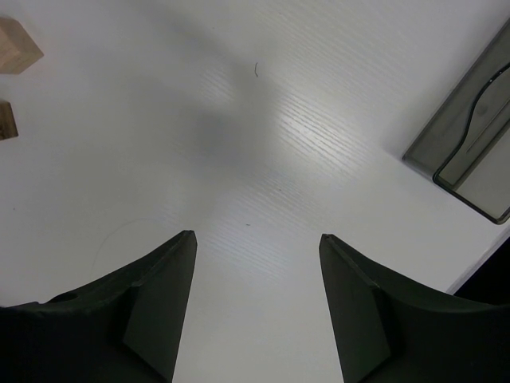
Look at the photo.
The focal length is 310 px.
Q: In the camera image, which side of the tan cube at (20, 52), right or left, is the one nearer the gripper?
A: right
Q: After mirroring the image top-to-bottom, on which side of the gripper, left or right, would the small block at (8, 124) sit?
A: left
Q: Would nudging the camera leftward bring the small block at (8, 124) closer to the middle of the view?
A: yes
